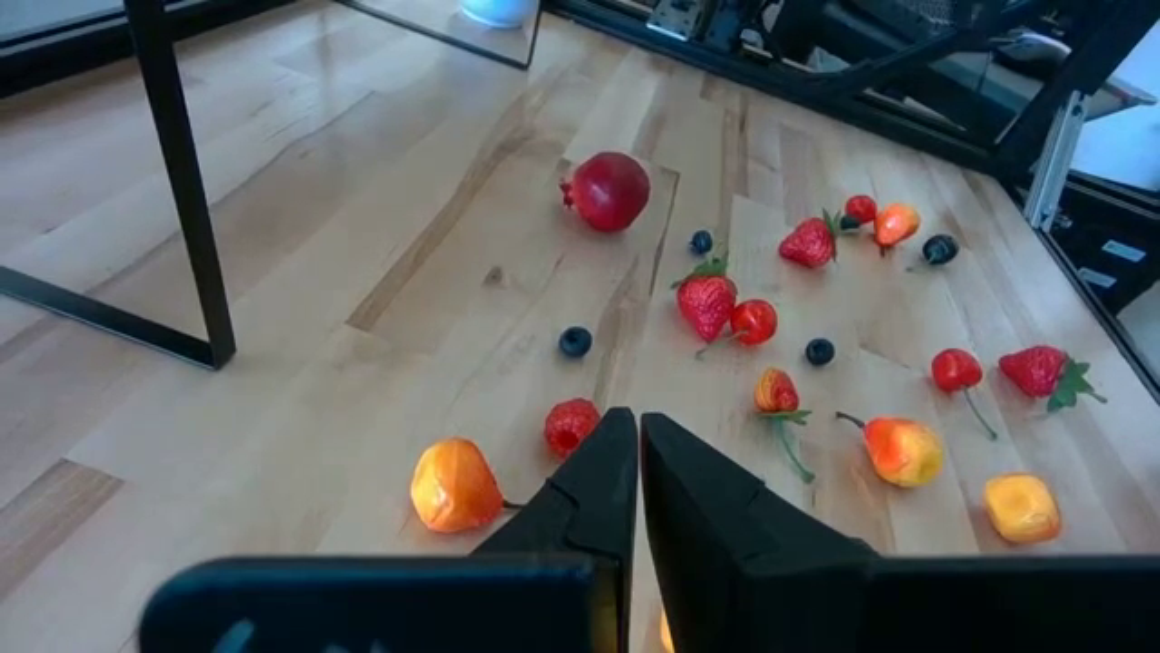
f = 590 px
width check, the pomegranate vs 4 in: is it wider
Return a boolean.
false

